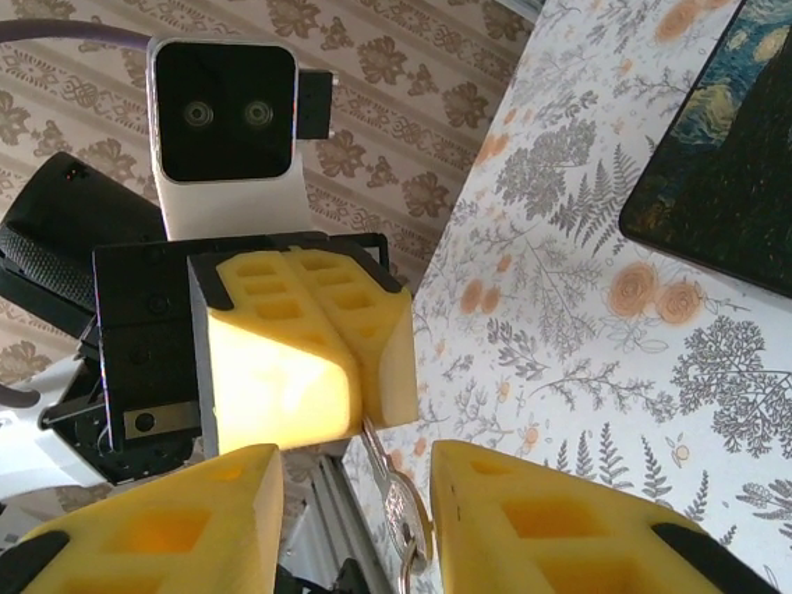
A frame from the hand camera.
How far must the arm move sideways so the gripper is aligned with the thin stiff metal key at (409, 524), in meters? right 0.009 m
In the eye-in-hand camera, how far vertically is the thin stiff metal key at (409, 524) from the gripper's approach line, in meters? down 0.012 m
